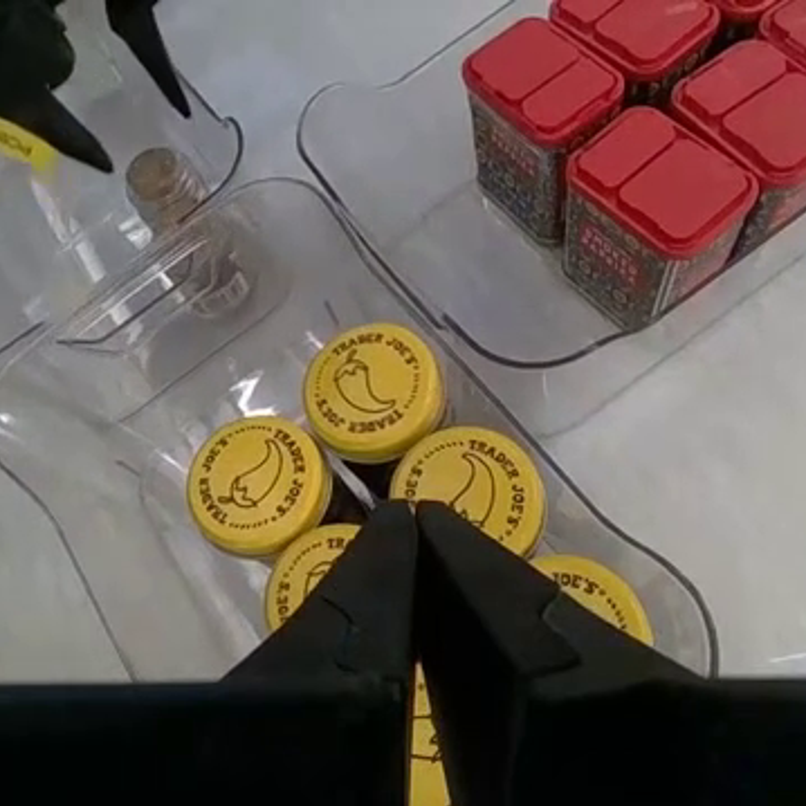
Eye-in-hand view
(1) Suppose the red spice box near (663, 194) and a cup placed at the exact middle of the image trade positions. Which way does the cup travel, left or right? Return JSON.
Solution: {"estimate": "right"}
(2) Swinging the camera to the right, is the red boxy spice container near (753, 102) lost from view later or earlier than the middle of the current shot? Return JSON.
Solution: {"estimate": "later"}
